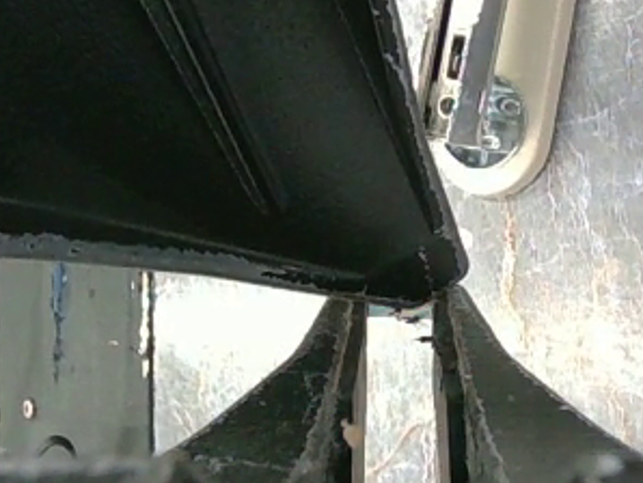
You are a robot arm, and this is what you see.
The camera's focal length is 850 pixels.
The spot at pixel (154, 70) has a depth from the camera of 10.0 centimeters.
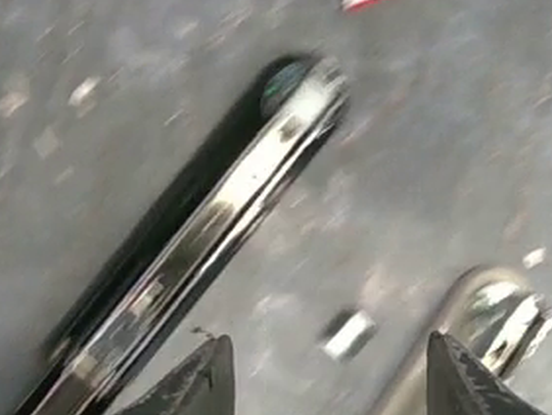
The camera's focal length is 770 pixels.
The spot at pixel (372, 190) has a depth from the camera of 31.8 centimeters.
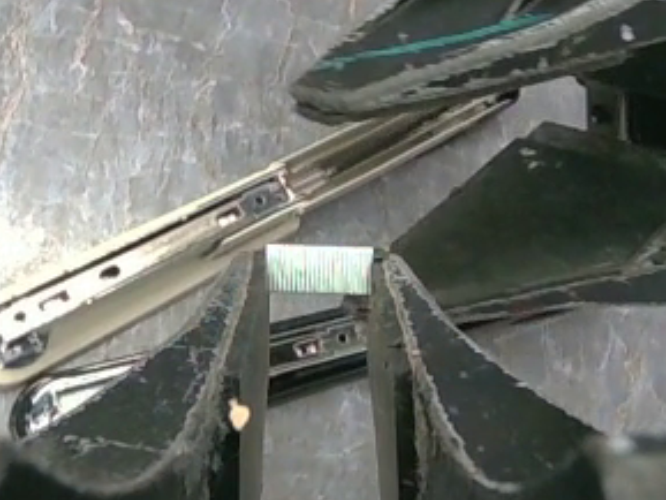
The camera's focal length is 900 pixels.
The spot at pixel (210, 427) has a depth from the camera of 8.5 centimeters.
